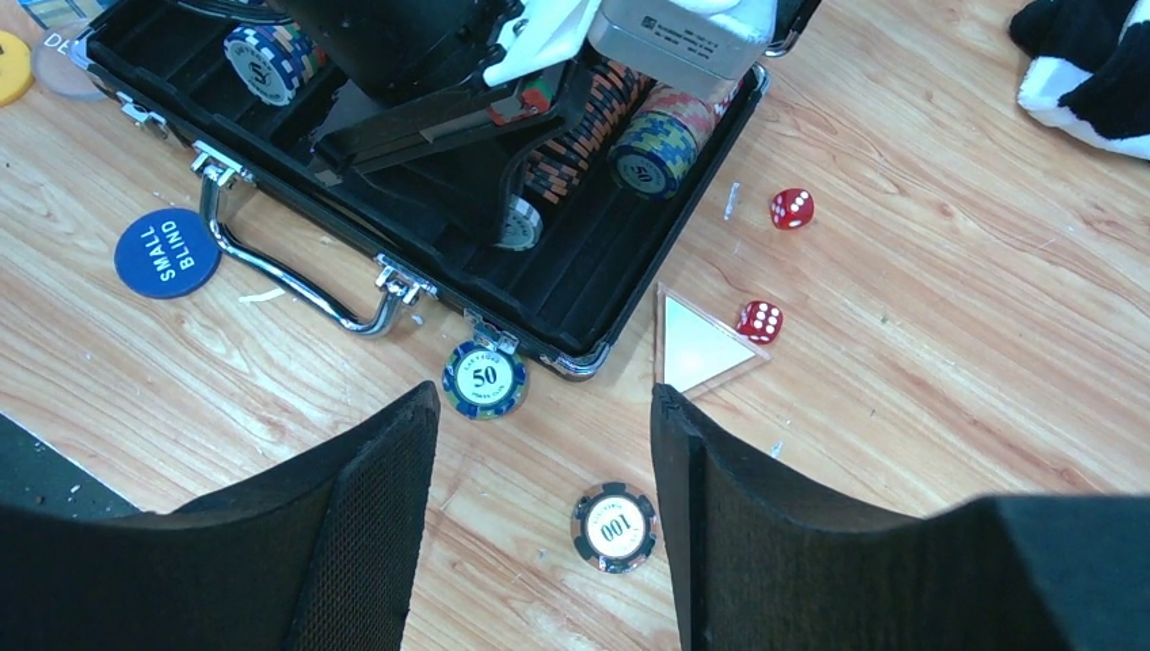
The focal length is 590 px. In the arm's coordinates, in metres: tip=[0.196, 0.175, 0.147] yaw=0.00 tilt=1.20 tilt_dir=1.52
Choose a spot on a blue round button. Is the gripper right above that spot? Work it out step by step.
Blue round button: pixel (170, 254)
Going straight down, the gripper lands at: (522, 457)
Gap right in the image: about -0.175 m
Gap up in the image: about 0.094 m
Image right, in the arm's axes = (cos(yaw), sin(yaw)) = (cos(0.00), sin(0.00)) = (1.000, 0.000)
Image up, in the arm's axes = (-sin(yaw), cos(yaw)) = (0.000, 1.000)
Move = gap right * image right + gap up * image up = -0.175 * (1.000, 0.000) + 0.094 * (0.000, 1.000) = (-0.175, 0.094) m
New position = tip + move = (0.196, 0.175) + (-0.175, 0.094) = (0.021, 0.269) m
Length of the move = sqrt((-0.175)^2 + 0.094^2) = 0.199 m
Lined up (within 0.02 m)? 0.199 >= 0.02, so no
